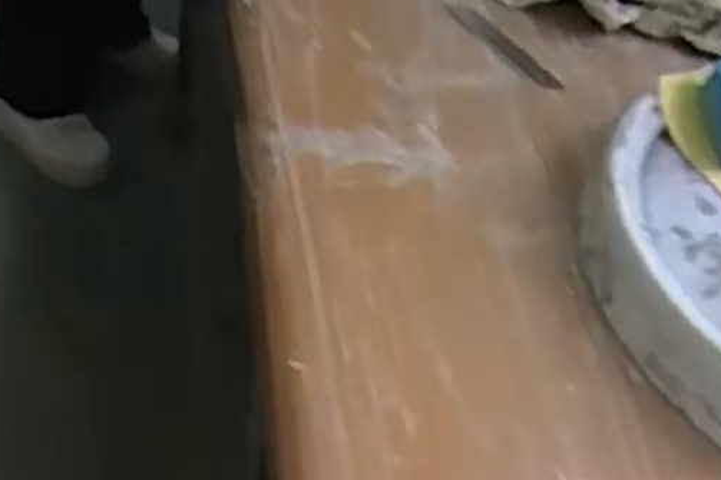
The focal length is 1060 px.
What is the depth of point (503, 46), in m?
0.634
